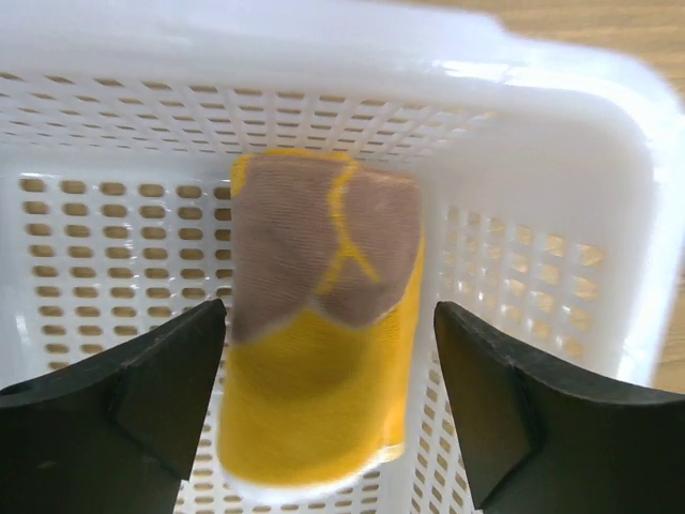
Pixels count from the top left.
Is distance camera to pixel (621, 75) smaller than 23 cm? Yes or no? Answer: Yes
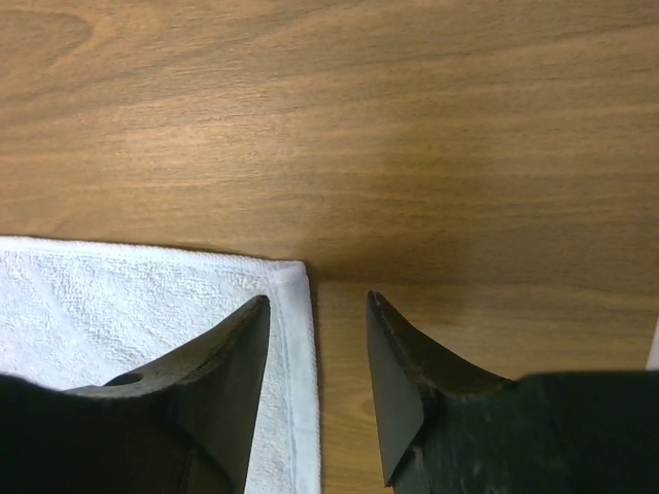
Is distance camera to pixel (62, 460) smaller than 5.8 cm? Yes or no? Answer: Yes
